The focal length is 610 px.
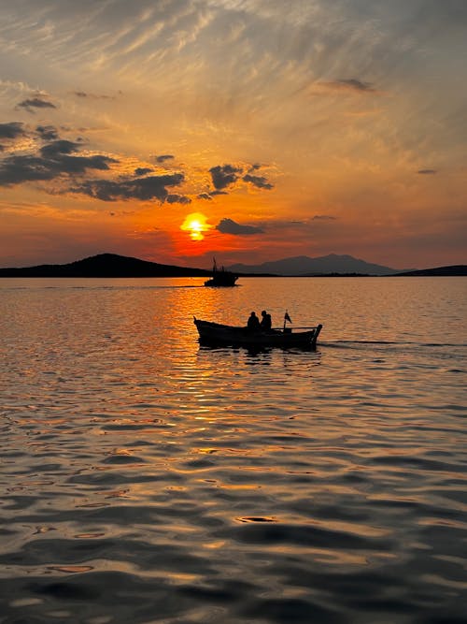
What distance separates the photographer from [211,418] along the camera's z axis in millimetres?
20109

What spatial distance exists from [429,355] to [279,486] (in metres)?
28.3

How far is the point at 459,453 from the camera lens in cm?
1548

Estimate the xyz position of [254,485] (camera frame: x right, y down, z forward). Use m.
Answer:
(0.45, 3.71, 13.02)

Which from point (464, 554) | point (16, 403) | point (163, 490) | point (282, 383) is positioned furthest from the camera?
point (282, 383)

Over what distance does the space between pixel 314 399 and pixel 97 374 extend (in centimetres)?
1188

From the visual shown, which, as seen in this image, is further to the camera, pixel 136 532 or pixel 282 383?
pixel 282 383

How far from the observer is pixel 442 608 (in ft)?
25.7

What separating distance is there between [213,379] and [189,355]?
34.0ft

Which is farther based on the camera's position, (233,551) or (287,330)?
(287,330)

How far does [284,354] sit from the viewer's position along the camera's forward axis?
132ft

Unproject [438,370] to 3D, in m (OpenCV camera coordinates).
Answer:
(10.73, 3.08, 31.75)

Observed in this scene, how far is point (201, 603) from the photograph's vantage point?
799 centimetres

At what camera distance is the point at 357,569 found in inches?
352

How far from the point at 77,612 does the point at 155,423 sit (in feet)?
37.5

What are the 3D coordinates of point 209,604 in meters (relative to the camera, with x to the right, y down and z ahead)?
(-0.31, 3.83, 7.96)

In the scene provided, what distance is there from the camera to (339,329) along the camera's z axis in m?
60.1

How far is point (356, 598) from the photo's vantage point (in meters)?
8.06

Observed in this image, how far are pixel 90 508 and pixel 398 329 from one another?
5138cm

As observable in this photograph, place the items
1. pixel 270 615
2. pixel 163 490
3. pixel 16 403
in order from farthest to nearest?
pixel 16 403 → pixel 163 490 → pixel 270 615

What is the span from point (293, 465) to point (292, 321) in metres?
61.5

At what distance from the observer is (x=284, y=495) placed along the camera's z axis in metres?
12.4
